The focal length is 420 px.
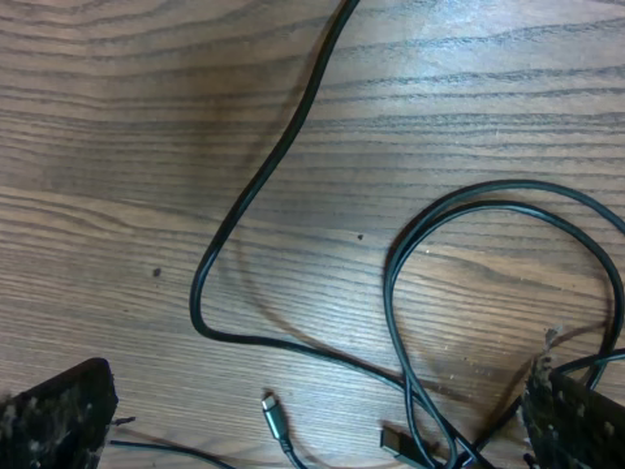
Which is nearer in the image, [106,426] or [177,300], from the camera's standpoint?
[106,426]

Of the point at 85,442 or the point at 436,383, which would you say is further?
the point at 436,383

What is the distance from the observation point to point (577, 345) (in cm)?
24.1

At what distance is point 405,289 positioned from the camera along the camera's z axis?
233mm

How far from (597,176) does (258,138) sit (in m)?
0.17

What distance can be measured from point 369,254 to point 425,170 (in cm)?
5.3

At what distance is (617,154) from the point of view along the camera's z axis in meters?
0.20

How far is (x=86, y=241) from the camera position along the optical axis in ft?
0.77

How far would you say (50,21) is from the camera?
0.627ft

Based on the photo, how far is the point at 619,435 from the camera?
0.214ft

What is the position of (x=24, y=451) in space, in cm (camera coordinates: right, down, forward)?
(-4.7, 3.5, 6.9)

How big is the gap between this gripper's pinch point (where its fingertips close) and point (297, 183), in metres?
0.13

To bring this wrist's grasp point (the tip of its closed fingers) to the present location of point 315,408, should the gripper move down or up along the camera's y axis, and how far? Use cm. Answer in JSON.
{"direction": "down", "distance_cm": 7.8}

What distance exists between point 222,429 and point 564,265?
0.770ft

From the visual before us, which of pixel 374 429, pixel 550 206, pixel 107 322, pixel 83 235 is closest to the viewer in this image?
pixel 550 206

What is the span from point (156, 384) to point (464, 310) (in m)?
0.20

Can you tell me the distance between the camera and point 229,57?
19.2 cm

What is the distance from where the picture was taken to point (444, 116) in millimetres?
196

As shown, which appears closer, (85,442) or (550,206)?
(85,442)

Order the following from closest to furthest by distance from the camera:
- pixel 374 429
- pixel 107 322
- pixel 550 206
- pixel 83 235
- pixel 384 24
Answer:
pixel 384 24, pixel 550 206, pixel 83 235, pixel 107 322, pixel 374 429

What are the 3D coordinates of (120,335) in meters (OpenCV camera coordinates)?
(-0.116, 0.061, 0.258)

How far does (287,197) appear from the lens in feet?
0.71

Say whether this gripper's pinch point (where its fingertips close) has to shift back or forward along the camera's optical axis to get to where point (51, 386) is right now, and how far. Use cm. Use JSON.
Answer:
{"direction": "back", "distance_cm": 1.8}

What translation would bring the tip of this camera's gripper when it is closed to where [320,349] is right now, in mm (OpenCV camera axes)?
(3, 35, 158)

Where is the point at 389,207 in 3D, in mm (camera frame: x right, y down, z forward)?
(40, -14, 215)

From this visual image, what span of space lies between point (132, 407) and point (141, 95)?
200mm

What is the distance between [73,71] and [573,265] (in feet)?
0.88
